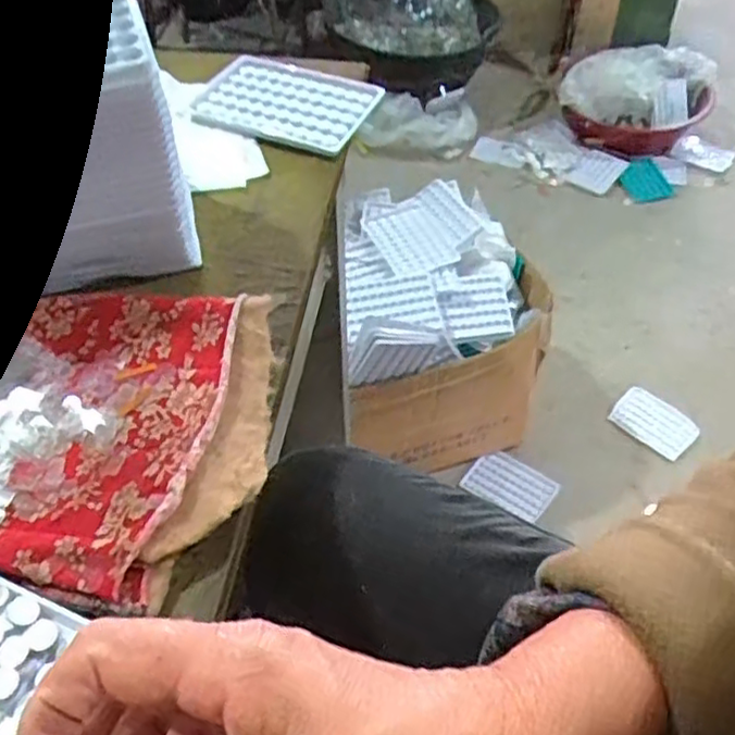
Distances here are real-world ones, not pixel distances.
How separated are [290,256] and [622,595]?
0.299 meters

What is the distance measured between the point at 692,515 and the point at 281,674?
0.492 ft

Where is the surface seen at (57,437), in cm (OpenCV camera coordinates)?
(-14.9, 3.4, 35.5)

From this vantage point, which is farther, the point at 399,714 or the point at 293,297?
the point at 293,297

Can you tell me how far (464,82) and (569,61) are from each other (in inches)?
10.74

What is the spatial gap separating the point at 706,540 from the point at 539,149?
1631 millimetres

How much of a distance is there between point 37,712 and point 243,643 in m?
0.056

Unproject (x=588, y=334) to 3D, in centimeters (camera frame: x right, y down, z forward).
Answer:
(40.6, -6.1, 135.8)

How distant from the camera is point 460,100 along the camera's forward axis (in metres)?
1.714

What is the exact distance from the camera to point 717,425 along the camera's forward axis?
1.270 m

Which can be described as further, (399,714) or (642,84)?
(642,84)

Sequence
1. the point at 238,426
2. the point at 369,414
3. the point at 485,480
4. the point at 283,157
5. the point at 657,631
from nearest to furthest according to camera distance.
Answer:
the point at 657,631, the point at 238,426, the point at 283,157, the point at 369,414, the point at 485,480

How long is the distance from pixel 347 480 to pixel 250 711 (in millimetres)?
215

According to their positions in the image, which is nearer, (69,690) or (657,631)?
(69,690)

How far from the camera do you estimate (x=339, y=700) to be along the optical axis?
0.195 metres

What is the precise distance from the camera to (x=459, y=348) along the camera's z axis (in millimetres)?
967

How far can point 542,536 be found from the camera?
0.418 metres

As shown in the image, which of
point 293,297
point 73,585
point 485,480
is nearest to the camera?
point 73,585

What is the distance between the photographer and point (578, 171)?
1687mm

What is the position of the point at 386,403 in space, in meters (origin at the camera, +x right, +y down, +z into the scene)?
(0.026, 0.049, 0.997)

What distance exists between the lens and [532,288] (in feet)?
3.436

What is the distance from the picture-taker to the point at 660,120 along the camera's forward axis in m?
1.684

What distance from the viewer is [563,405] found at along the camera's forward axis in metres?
1.245
